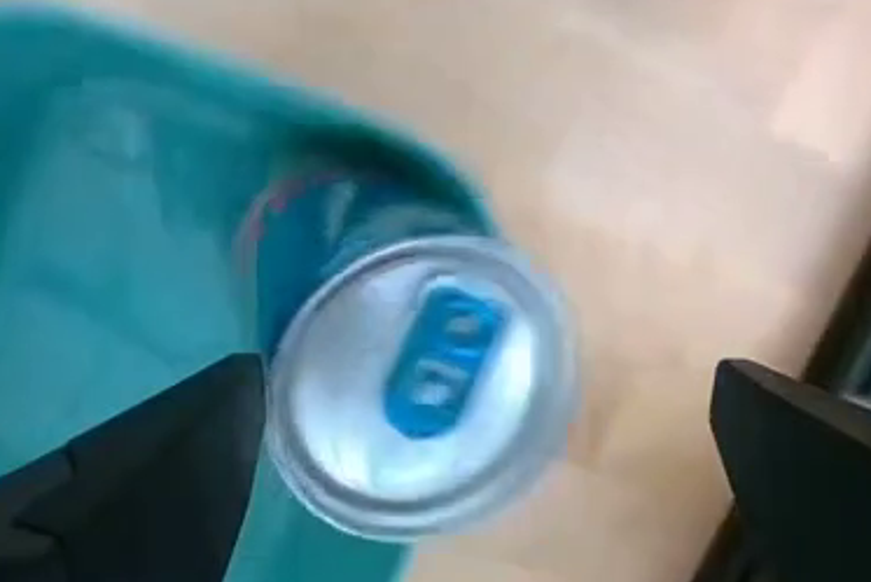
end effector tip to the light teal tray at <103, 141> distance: 16.8 cm.
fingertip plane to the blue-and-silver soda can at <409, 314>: 2.0 cm.
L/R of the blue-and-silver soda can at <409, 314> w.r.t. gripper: Left.
